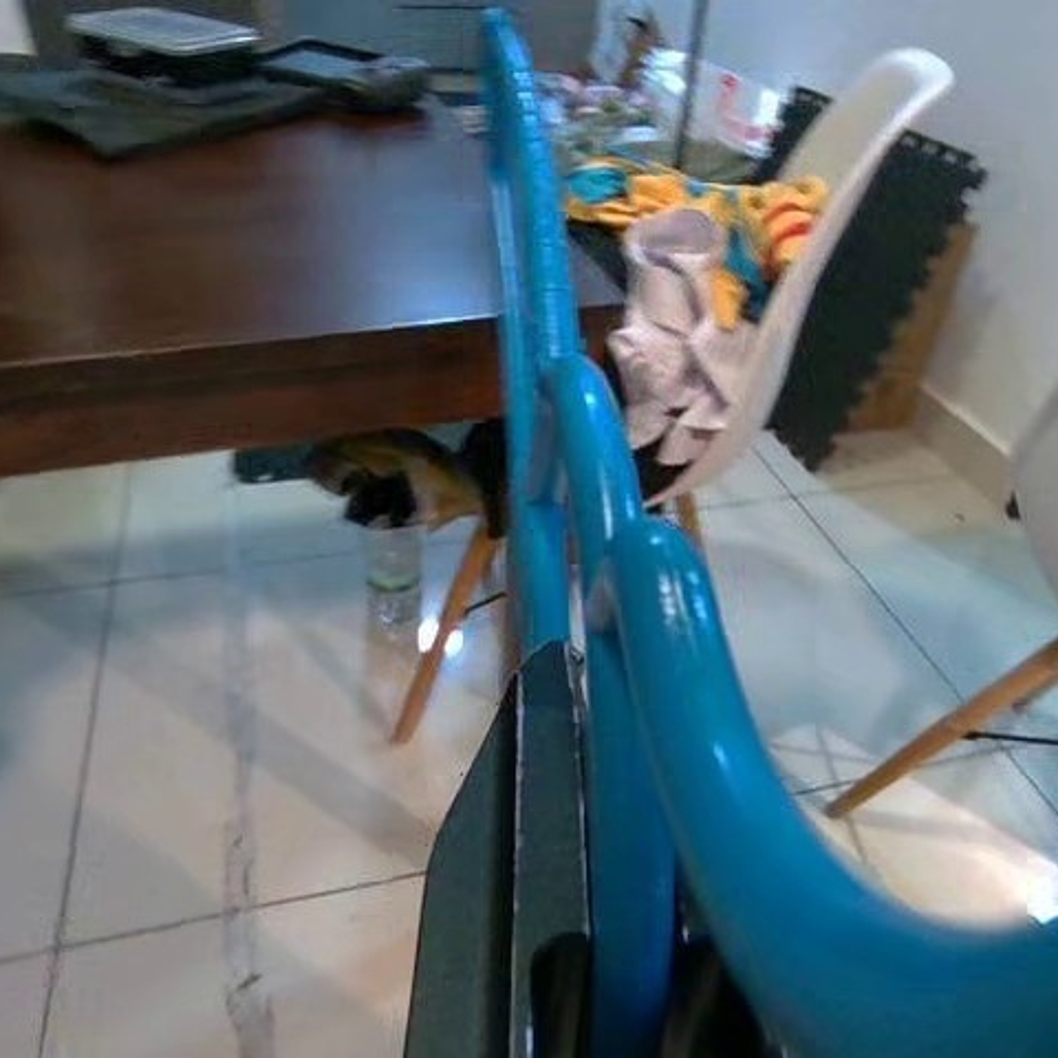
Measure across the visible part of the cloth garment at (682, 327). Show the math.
Actual span ≈ 22.7 cm
Opposite edges: (661, 461), (702, 211)
Span in pixels = √((702 − 661)² + (461 − 211)²) = 253 px
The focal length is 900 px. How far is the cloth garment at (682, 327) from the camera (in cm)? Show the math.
Depth = focal length × actual span / span in pixels = 900 × 22.7 / 253 = 80.8 cm
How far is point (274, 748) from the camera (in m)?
1.090
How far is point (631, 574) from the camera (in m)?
0.067
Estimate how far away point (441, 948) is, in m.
0.071
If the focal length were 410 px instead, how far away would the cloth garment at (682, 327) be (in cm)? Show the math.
Depth = focal length × actual span / span in pixels = 410 × 22.7 / 253 = 36.8 cm
